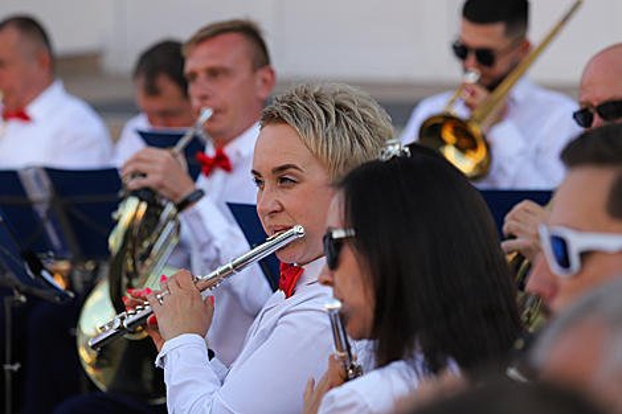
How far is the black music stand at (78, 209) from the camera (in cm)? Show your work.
Endpoints: (83, 170), (83, 260)
Real size ≈ 34.0 cm
Size in the image = 260 − 170 = 90 px
Focal length ≈ 1430 px
Distance = focal length × real size / size in the image = 1430 × 34.0 / 90 = 540.2 cm
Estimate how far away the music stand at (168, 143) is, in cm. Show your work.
Endpoints: (138, 130), (198, 176)
Real size ≈ 30.3 cm
Size in the image = √((198 − 138)² + (176 − 130)²) = 76 px
Distance = focal length × real size / size in the image = 1430 × 30.3 / 76 = 570.1 cm
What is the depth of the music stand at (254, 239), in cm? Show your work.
Endpoints: (229, 202), (276, 290)
Real size ≈ 29.2 cm
Size in the image = √((276 − 229)² + (290 − 202)²) = 100 px
Distance = focal length × real size / size in the image = 1430 × 29.2 / 100 = 417.6 cm
